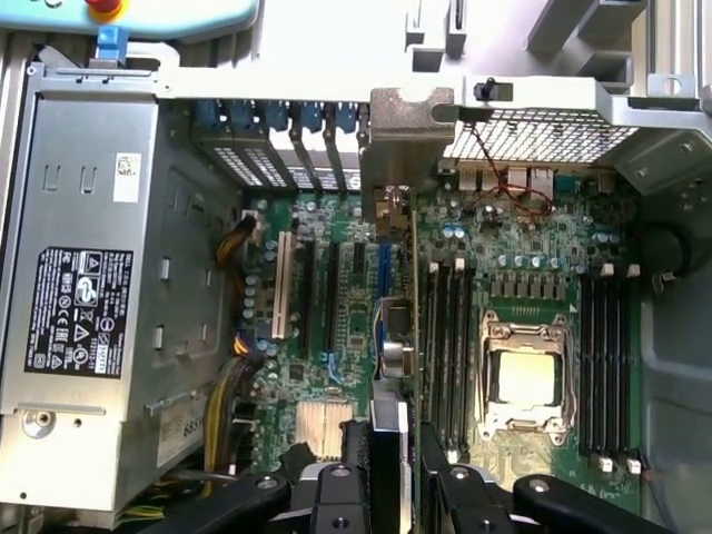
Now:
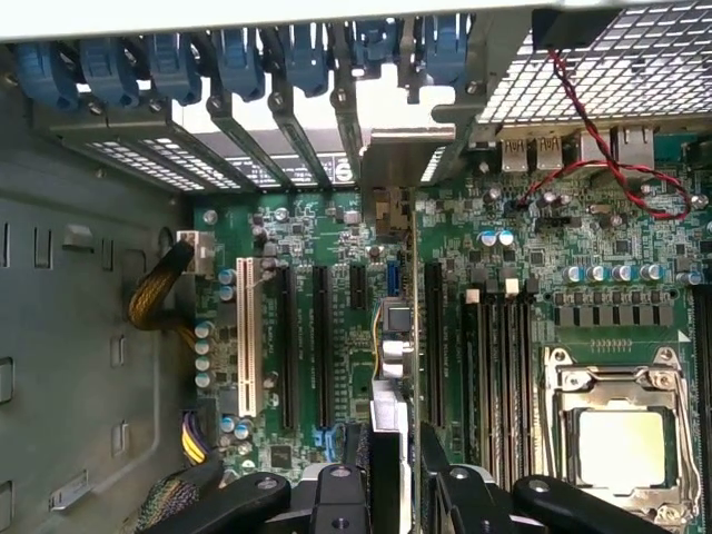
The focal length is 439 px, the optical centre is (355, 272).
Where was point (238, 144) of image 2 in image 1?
[300, 157]
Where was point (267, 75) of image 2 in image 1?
[323, 120]
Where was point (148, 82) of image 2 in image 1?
[258, 119]
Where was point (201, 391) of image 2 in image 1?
[245, 322]
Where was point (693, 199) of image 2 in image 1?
[584, 218]
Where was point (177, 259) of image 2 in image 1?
[248, 225]
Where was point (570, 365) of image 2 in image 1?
[497, 321]
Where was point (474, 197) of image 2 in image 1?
[441, 205]
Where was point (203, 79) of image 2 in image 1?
[289, 119]
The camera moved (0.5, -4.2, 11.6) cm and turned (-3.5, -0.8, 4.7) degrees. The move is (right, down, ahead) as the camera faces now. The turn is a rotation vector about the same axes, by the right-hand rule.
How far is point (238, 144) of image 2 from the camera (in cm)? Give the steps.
In image 1: (300, 157)
Lens distortion: small
Corrected for the turn = (300, 157) rotated by (3.5, 0.8, -4.7) degrees = (295, 133)
Disparity in x = 295 - 238 = 57 px
Pixels from centre = 295 - 355 = -60 px
Depth = (focal length * move right - pixels from centre * move ahead) / disparity = (439 * 0.5 - (-60) * 11.6) / 57 = (219.5 - (-696)) / 57 = 915.5 / 57 = 16.1 cm
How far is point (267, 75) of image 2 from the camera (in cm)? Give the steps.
In image 1: (323, 120)
Lens distortion: small
Corrected for the turn = (323, 120) rotated by (3.5, 0.8, -4.7) degrees = (315, 92)
Disparity in x = 315 - 267 = 48 px
Pixels from centre = 315 - 355 = -40 px
Depth = (focal length * move right - pixels from centre * move ahead) / disparity = (439 * 0.5 - (-40) * 11.6) / 48 = (219.5 - (-464)) / 48 = 683.5 / 48 = 14.2 cm
